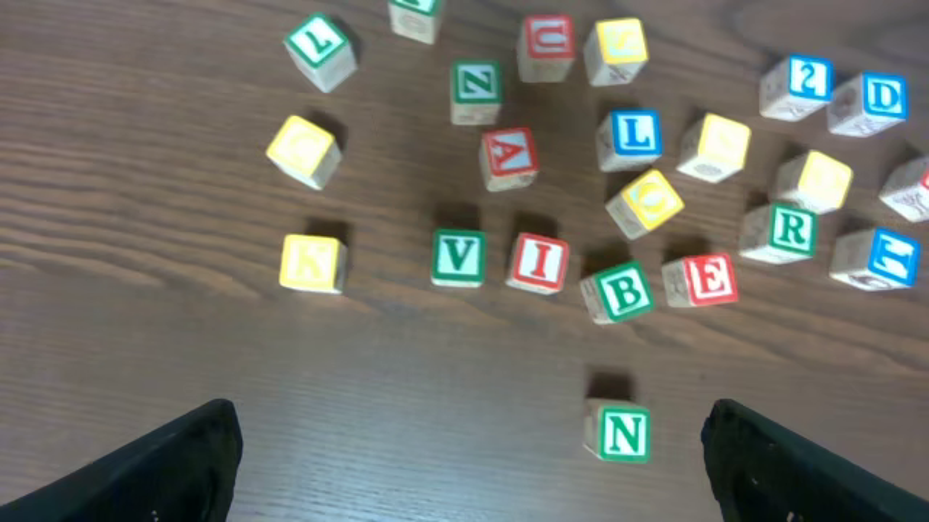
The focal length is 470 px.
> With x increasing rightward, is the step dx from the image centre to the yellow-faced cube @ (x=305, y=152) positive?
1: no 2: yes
1
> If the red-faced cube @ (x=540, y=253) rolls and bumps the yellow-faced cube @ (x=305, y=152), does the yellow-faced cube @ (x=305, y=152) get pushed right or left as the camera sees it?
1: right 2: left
2
